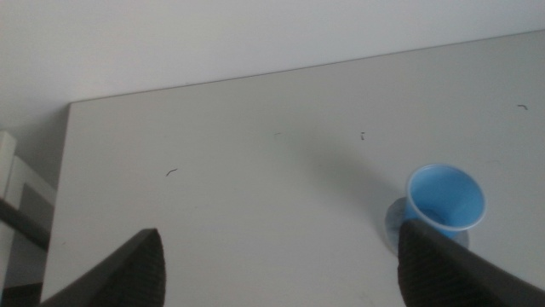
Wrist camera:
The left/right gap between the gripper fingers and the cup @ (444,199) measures 17.5 cm right.
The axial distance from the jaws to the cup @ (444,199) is 25.4 cm.
